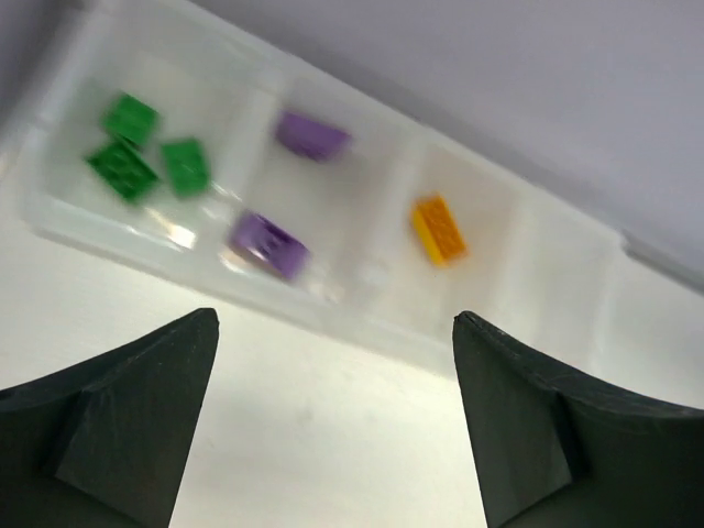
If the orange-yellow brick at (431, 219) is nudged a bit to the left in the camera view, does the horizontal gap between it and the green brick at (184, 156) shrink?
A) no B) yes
B
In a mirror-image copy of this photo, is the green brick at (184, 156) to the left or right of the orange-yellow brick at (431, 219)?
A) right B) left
A
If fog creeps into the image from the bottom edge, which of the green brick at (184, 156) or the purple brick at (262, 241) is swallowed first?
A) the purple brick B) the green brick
A
